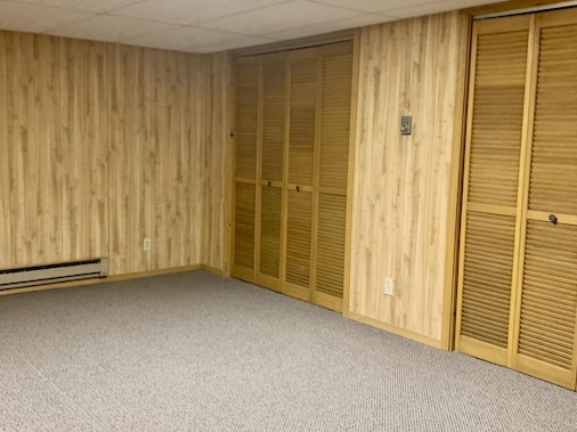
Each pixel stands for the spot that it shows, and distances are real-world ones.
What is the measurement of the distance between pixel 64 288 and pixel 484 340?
353 centimetres

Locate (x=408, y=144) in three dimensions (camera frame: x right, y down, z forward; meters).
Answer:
(0.83, -0.50, 3.99)

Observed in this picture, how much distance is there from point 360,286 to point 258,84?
2077 mm

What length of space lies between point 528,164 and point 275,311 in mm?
2208

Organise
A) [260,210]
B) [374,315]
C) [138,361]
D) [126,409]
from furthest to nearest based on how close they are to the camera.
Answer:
[260,210] > [374,315] > [138,361] > [126,409]

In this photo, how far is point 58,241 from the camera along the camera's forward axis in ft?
16.7

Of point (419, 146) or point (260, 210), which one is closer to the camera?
point (419, 146)

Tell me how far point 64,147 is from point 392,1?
3158 millimetres

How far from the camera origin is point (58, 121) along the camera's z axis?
497cm

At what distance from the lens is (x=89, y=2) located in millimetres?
3453

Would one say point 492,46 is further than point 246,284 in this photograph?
No

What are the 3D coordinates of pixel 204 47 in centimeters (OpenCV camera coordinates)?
(-77, -154, 520)

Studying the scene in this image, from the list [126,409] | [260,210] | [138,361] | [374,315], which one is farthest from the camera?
[260,210]

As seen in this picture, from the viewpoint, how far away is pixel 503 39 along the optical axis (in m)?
3.46

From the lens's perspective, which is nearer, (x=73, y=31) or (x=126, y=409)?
(x=126, y=409)

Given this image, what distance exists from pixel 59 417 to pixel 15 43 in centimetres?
325

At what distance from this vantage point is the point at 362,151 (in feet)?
14.1

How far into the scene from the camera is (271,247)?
5227mm

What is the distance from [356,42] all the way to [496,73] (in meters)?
1.14

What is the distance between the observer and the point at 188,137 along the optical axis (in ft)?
19.1

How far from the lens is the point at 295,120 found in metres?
4.86

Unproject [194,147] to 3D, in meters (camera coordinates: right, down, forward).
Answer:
(-0.96, -0.70, 5.86)

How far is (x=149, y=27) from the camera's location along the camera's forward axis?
427cm
